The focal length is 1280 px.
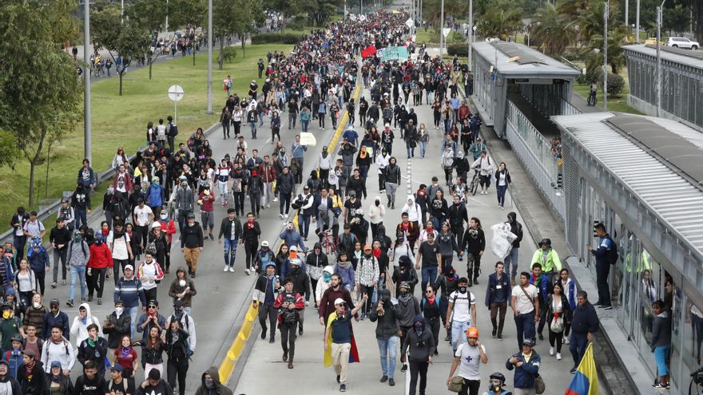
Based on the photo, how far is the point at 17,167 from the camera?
41.1 m

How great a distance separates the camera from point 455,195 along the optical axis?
82.0 feet

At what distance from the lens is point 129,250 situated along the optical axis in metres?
22.4

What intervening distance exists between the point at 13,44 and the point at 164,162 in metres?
4.90

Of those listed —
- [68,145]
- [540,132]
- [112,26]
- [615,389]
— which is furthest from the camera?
[112,26]

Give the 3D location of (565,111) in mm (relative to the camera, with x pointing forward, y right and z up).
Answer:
(39250, 6556, 2637)

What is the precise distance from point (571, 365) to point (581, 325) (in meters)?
1.44

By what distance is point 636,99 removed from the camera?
5631cm

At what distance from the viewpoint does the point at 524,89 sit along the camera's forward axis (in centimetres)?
4756

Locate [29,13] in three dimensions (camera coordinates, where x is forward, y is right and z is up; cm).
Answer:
(3152, -791, 451)

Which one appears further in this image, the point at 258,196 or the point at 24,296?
the point at 258,196

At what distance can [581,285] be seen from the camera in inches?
830

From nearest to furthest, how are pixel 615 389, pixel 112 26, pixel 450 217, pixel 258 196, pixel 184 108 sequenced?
pixel 615 389, pixel 450 217, pixel 258 196, pixel 184 108, pixel 112 26

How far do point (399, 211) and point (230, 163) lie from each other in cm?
415

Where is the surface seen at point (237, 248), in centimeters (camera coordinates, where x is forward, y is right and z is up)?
(2639, -234, -105)

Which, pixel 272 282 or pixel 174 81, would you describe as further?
pixel 174 81

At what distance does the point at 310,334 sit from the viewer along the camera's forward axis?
1992 cm

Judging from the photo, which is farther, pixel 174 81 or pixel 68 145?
pixel 174 81

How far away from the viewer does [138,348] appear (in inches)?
746

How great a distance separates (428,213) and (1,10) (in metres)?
11.7

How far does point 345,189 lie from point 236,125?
12.8 meters

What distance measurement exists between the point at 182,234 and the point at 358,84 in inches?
1722

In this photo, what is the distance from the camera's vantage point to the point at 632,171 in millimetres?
17953
